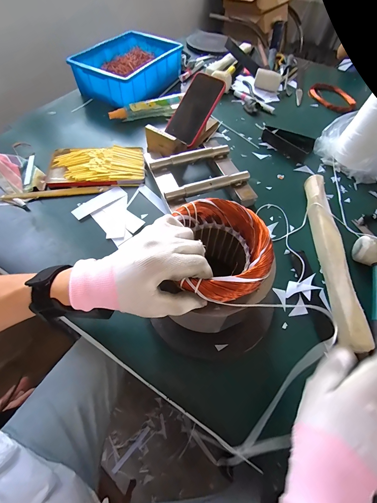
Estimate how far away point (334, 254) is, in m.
0.401
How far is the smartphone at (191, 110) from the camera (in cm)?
55.3
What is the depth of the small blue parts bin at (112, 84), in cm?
70.1
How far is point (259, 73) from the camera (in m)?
0.769
